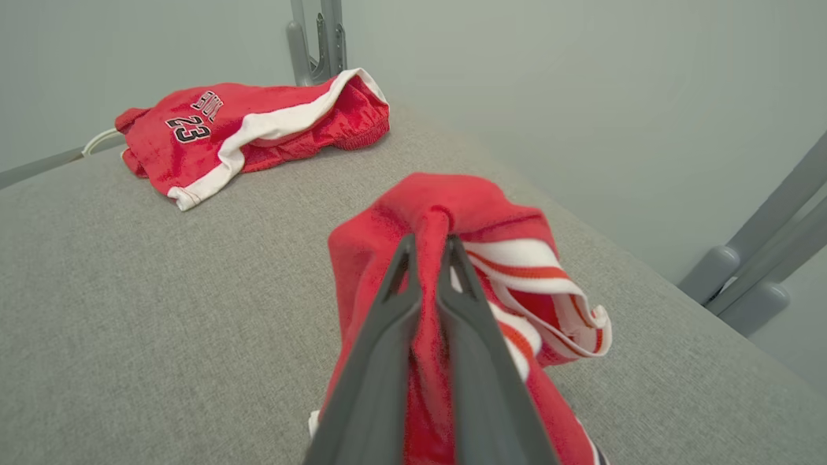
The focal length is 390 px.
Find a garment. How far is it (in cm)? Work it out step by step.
Location: (220, 130)
Edge pixels: (131, 168), (374, 82)
Size in pixels = sqrt((374 - 131)**2 + (168 - 82)**2) = 258 px
Physical size ~ 24.8 cm
Distance from the camera = focal length * physical size / size in pixels = 390 * 24.8 / 258 = 37.5 cm
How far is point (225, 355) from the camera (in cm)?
24.0
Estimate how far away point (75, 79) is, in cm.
77.3
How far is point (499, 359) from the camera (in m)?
0.07
